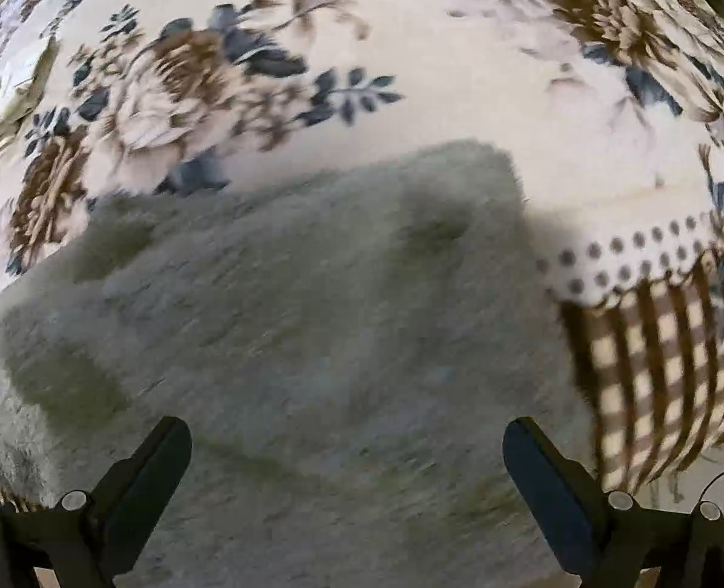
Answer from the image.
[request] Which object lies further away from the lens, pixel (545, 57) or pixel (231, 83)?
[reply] pixel (231, 83)
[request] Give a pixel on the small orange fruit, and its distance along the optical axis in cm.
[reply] No small orange fruit in view.
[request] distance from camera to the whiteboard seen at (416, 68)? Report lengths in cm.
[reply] Can't see any whiteboard.
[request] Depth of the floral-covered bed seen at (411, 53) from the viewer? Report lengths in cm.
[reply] 23.8
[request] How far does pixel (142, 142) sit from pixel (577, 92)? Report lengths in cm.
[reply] 35.7
